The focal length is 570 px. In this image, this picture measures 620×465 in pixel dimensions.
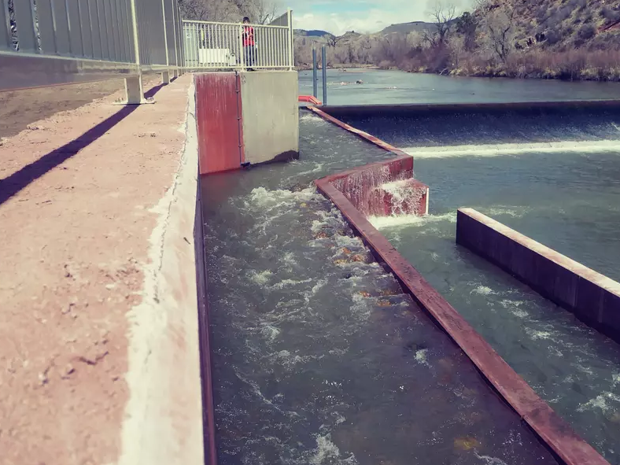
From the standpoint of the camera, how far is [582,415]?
4.72m

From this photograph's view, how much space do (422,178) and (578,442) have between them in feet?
39.7

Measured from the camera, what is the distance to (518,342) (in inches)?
237

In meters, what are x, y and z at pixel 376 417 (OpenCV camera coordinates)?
(0.43, 1.19, 3.68)

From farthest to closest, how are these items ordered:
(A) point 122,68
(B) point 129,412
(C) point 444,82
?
(C) point 444,82 → (A) point 122,68 → (B) point 129,412

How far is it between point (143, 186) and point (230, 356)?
9.14 ft

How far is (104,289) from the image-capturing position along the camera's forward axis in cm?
116

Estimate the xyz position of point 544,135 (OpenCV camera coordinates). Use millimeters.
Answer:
(7980, -3287, 19267)

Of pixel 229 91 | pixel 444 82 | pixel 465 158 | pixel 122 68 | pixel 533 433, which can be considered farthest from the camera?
pixel 444 82

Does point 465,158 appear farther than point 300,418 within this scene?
Yes

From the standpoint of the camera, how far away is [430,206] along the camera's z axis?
12.1 metres

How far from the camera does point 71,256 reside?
4.50ft

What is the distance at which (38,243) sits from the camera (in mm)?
1501

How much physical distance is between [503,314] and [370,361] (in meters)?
3.08

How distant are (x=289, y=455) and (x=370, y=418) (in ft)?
2.02

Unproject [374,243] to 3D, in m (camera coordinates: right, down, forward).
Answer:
(0.72, 0.12, 6.36)

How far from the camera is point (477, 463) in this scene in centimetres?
317

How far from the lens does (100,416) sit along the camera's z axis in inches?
30.3

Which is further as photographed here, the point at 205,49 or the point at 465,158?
the point at 465,158

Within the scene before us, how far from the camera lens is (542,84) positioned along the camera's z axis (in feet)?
118

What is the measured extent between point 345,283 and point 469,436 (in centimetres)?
249

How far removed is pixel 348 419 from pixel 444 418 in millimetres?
613

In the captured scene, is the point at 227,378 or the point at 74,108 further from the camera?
the point at 74,108
